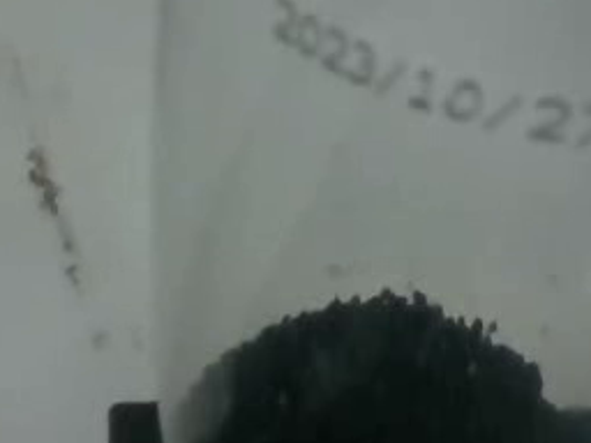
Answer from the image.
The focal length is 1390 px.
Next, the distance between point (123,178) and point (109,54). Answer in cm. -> 4.1
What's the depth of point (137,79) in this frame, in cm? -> 32.0
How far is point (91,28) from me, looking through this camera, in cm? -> 33.0
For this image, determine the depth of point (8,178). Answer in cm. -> 29.1
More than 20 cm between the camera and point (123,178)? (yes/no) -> Yes.
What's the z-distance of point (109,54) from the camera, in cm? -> 32.5
